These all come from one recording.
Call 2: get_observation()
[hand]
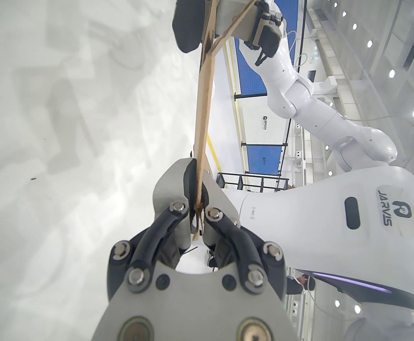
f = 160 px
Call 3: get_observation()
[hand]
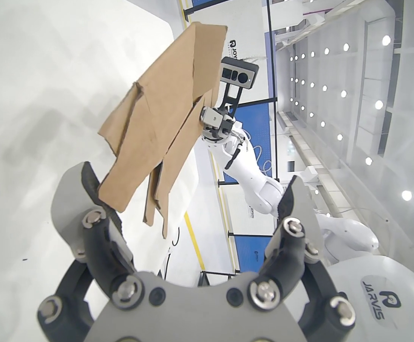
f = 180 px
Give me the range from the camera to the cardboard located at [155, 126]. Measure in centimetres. ~13.0 centimetres
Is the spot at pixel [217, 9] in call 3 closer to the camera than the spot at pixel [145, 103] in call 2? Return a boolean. False
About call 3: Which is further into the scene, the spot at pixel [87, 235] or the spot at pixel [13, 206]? The spot at pixel [13, 206]
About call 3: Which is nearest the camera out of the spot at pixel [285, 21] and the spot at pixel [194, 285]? The spot at pixel [194, 285]
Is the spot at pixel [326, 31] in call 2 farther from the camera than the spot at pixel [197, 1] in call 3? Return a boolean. True
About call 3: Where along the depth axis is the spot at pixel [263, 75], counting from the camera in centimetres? ~264.9 centimetres
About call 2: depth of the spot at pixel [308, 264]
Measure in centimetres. ~34.1 centimetres
